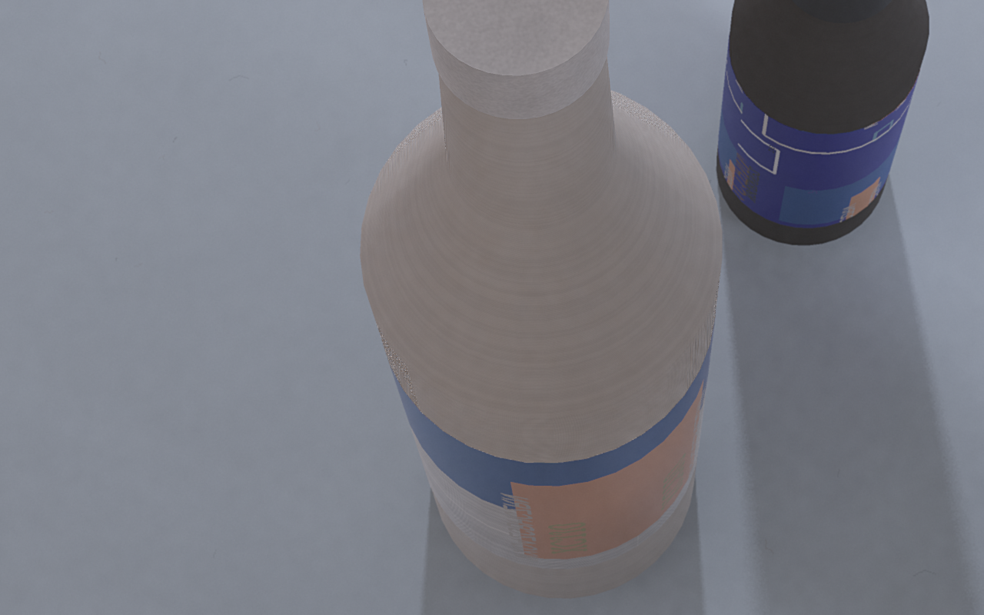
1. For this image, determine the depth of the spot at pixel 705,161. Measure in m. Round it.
0.66m
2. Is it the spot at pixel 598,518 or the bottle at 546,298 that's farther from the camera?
the spot at pixel 598,518
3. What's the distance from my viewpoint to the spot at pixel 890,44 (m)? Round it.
0.55m
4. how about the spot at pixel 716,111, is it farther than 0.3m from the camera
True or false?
true
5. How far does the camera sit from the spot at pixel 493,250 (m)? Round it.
0.41m
